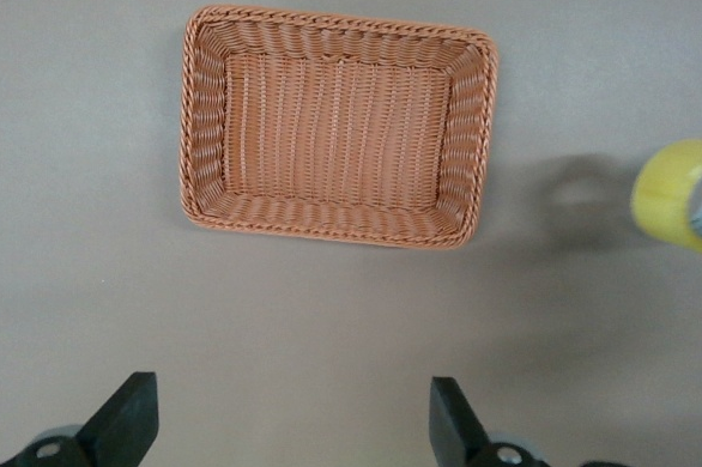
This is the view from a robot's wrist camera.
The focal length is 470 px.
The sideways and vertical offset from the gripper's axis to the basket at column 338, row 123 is 1.0 in to the right and 5.7 in up.
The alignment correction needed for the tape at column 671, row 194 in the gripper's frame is 11.5 in to the right and 2.7 in up.
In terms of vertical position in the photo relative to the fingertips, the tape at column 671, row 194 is further up.
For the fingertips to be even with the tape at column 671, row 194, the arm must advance 8.6 in.
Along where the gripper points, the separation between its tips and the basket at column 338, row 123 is 14.3 in.
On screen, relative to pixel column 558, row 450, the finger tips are higher.
